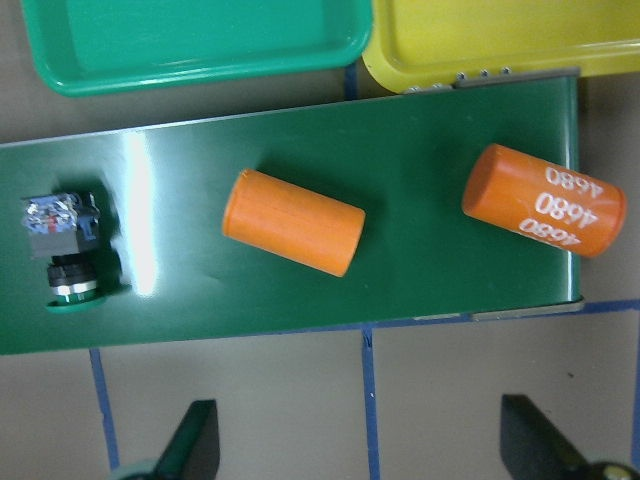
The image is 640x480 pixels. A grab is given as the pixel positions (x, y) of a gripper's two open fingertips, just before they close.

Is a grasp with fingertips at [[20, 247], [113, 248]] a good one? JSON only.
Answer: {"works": true}

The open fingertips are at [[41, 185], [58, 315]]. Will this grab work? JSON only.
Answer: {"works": true}

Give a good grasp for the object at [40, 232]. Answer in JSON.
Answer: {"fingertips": [[27, 255], [111, 247]]}

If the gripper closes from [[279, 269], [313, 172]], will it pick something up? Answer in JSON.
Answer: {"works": true}

